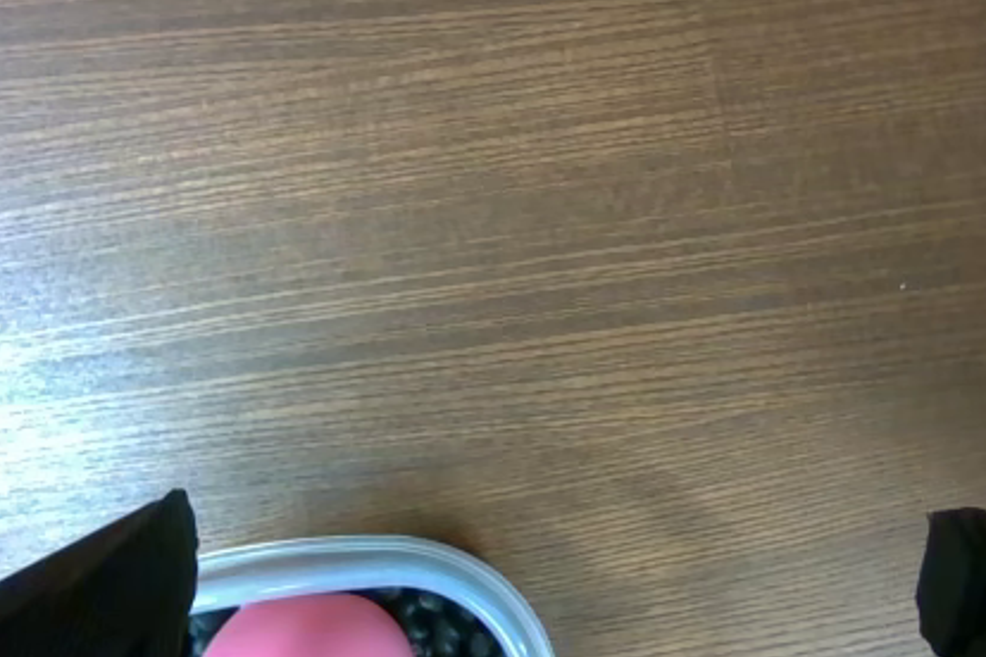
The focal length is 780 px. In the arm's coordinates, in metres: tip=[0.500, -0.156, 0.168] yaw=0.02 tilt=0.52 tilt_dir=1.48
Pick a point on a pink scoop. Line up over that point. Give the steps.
Pink scoop: at (310, 641)
Spot straight below the gripper: (542, 403)
Gap right in the picture ~ -0.062 m
Gap up in the picture ~ -0.057 m
Picture right, in the arm's axes = (cos(yaw), sin(yaw)) = (cos(0.02), sin(0.02)) = (1.000, 0.020)
Picture up, in the arm's axes = (-sin(yaw), cos(yaw)) = (-0.020, 1.000)
Move = gap right * picture right + gap up * picture up = -0.062 * (1.000, 0.020) + (-0.057) * (-0.020, 1.000) = (-0.061, -0.058) m
Goal = tip + move = (0.500, -0.156) + (-0.061, -0.058) = (0.439, -0.214) m
Length of the move = sqrt((-0.061)**2 + (-0.058)**2) = 0.084 m
Already lined up (within 0.02 m)? 0.084 >= 0.02, so no
